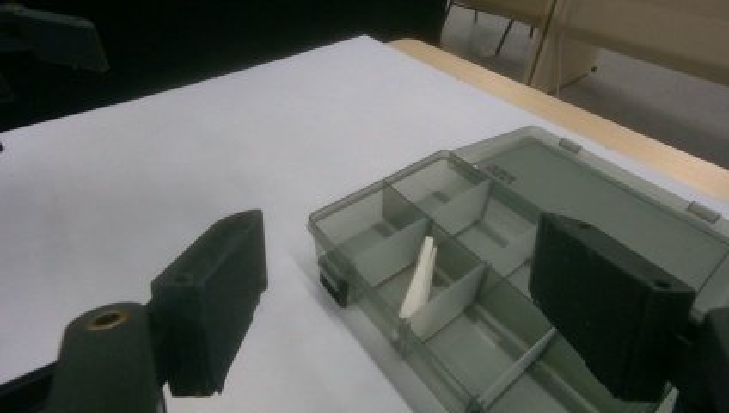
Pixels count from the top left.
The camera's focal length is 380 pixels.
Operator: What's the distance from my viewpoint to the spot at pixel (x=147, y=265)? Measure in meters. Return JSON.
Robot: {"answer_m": 0.269}
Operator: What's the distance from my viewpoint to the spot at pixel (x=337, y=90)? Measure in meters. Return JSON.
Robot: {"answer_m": 0.459}
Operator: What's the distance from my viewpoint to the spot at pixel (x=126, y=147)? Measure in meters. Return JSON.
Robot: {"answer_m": 0.373}
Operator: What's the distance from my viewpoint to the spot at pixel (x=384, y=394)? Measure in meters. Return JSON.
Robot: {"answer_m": 0.204}
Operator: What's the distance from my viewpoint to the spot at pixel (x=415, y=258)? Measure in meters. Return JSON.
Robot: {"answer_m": 0.264}
